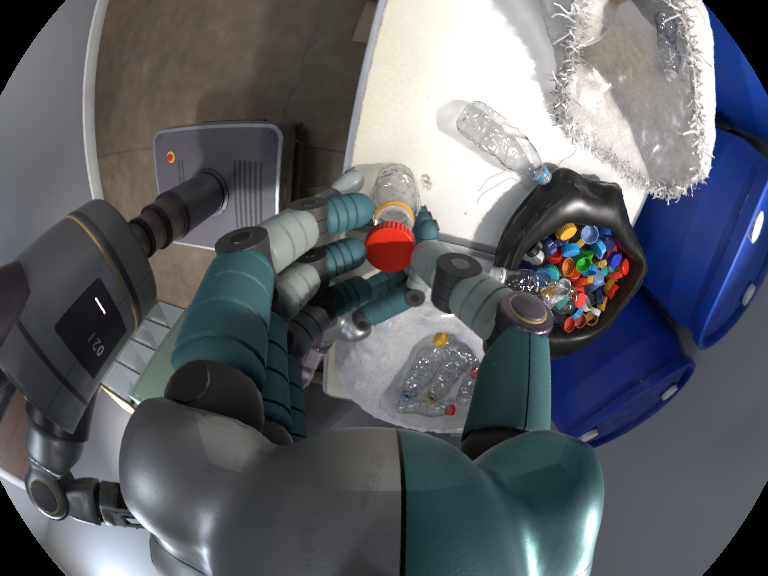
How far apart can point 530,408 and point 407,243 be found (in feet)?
0.48

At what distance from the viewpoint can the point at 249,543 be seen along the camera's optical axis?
2.1 centimetres

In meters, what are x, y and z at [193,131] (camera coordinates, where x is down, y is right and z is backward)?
(-0.567, -0.690, -0.636)

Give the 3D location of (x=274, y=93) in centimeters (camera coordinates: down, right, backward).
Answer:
(-80.5, -45.3, -79.2)

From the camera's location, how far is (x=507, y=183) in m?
0.36

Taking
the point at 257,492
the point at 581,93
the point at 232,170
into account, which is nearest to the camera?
the point at 257,492

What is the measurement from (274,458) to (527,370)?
0.320 feet

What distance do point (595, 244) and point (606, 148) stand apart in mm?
173

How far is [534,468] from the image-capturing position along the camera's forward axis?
0.04 metres

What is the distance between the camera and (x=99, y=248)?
27.5 cm

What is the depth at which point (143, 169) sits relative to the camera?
933mm

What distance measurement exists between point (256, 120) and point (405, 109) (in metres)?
0.81

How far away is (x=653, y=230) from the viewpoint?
0.36 meters

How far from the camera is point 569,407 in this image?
0.57 m

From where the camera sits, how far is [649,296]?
540 millimetres

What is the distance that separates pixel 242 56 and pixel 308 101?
1.344 feet

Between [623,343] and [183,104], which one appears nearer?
[623,343]

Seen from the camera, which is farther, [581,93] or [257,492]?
[581,93]

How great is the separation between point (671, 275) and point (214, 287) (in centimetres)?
75.1

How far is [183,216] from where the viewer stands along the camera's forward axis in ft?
1.99

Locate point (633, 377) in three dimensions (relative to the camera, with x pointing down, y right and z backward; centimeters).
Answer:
(22.9, 63.9, -41.3)

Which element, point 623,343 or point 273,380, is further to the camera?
point 623,343

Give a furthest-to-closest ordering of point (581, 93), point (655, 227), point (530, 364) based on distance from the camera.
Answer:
point (655, 227), point (581, 93), point (530, 364)
